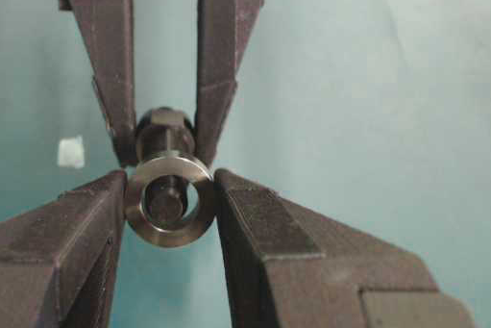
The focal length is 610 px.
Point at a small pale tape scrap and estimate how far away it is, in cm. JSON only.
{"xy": [70, 153], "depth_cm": 27.7}
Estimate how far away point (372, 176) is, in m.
0.297
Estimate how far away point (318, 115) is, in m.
0.312
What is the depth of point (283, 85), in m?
0.320
